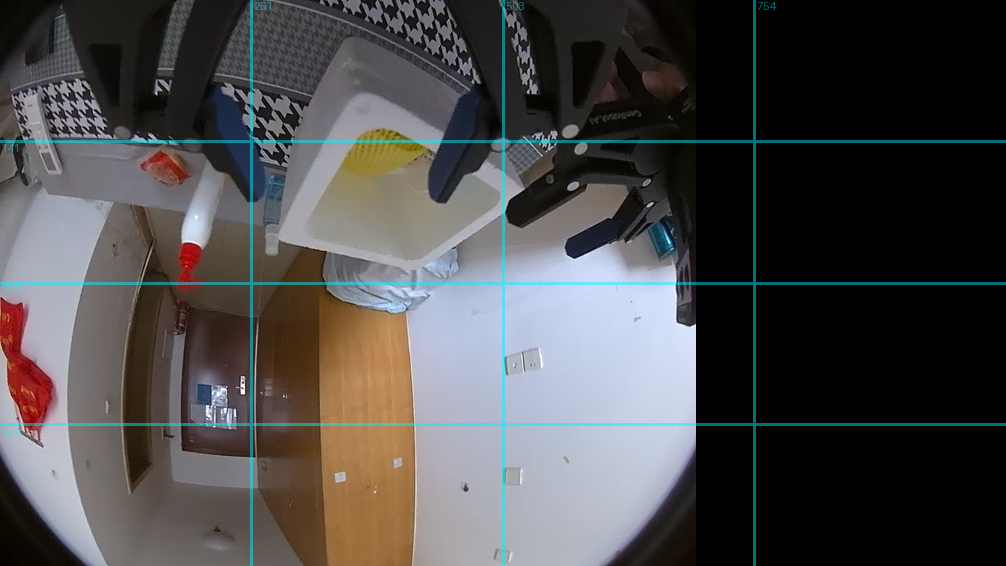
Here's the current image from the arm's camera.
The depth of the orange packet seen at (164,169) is 12.2 inches.
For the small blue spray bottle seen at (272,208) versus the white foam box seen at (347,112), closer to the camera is the white foam box.
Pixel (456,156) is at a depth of 3.2 inches.
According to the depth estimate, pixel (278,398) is 79.3 inches from the camera.
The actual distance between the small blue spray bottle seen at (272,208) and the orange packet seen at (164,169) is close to 7.3 inches.
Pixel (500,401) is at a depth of 36.5 inches.
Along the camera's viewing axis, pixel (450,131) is 3.2 inches out.
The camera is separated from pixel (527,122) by 2.3 inches.
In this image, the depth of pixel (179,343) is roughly 119.0 inches.
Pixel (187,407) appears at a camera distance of 106.8 inches.
